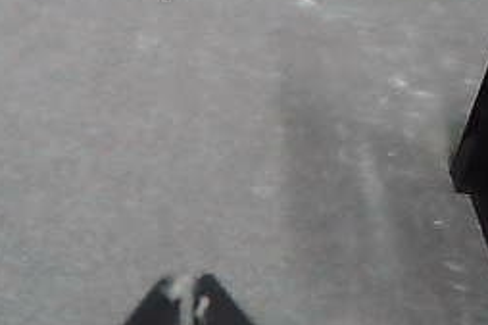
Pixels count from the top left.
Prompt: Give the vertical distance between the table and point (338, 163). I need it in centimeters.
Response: It's 0 centimeters up.

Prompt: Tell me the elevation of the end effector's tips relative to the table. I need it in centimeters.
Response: The drop is 12 centimeters.

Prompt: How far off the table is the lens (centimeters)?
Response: The camera is at 21 centimeters.

